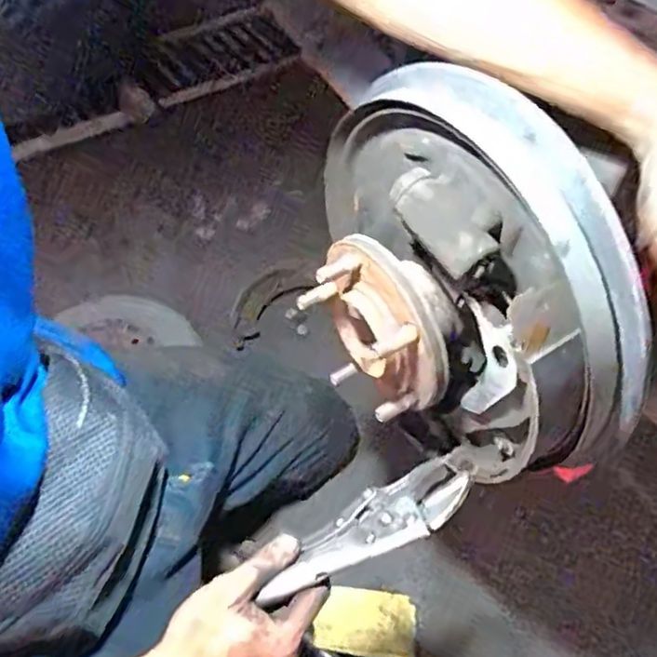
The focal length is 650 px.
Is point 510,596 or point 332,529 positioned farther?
point 510,596

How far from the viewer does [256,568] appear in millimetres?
464

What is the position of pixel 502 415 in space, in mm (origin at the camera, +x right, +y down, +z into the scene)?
(117, 59, 437)

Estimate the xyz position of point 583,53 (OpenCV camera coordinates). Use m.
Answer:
(0.142, -0.152, 0.360)

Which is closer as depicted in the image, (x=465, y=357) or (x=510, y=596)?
(x=465, y=357)

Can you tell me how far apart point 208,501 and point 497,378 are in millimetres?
312

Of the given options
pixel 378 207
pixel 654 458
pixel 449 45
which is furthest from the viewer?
pixel 654 458

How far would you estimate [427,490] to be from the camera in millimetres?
460

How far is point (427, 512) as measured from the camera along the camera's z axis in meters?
0.444

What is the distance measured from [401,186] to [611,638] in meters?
0.630

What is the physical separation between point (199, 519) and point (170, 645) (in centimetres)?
15.7

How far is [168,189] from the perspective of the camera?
1.181 metres

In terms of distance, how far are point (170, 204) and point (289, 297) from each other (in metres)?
0.316

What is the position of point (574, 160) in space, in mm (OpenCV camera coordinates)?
(138, -94, 363)

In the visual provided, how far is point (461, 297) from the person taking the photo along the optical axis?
42.0 centimetres

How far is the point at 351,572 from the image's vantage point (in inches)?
30.50

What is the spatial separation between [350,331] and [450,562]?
1.413 ft

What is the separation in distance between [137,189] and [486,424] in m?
0.901

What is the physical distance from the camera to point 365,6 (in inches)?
15.36

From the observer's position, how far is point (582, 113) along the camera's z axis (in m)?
0.387

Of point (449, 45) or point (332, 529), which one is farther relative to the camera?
point (332, 529)

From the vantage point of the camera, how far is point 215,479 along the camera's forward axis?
0.611 m

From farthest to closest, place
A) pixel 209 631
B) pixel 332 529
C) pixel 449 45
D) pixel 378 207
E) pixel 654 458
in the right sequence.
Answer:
pixel 654 458
pixel 378 207
pixel 332 529
pixel 209 631
pixel 449 45
